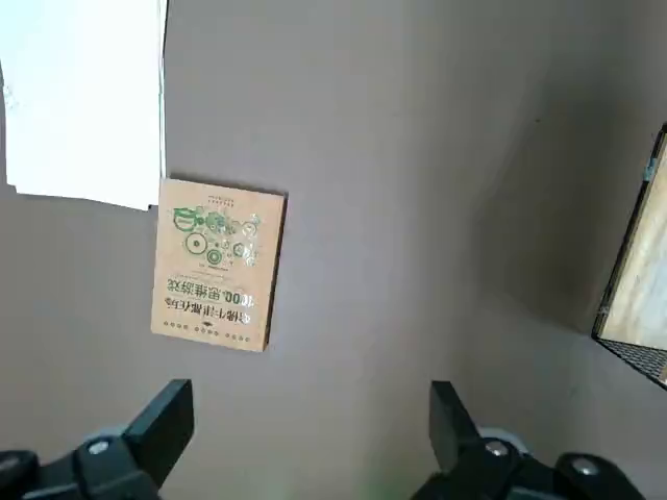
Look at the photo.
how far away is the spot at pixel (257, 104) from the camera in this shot About 0.536 m from the camera.
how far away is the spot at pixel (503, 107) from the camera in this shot About 0.520 m from the camera.
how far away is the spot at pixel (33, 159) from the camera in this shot About 0.569 m from the camera.
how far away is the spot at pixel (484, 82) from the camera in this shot About 0.514 m from the camera.
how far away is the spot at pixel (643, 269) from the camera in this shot About 0.539 m from the camera.
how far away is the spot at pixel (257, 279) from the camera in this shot About 0.572 m from the camera.
